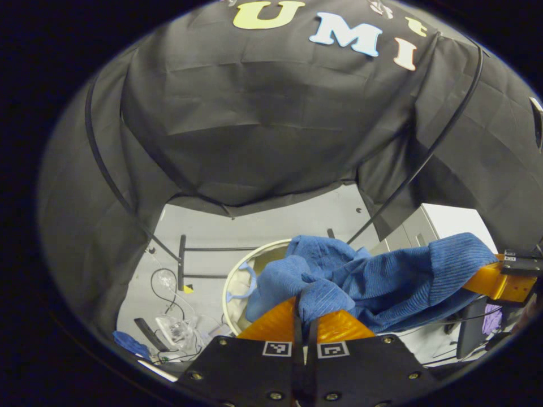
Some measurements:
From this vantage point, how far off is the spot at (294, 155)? The spot at (294, 155) sits about 90.6 cm away.
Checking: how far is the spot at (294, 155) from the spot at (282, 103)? Estimated: 32.1 cm.
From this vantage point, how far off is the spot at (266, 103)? I'd say 68.2 cm.
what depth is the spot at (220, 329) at The spot at (220, 329) sits about 56.2 cm away.
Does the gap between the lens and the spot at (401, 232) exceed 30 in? Nope
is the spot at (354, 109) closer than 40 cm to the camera Nope
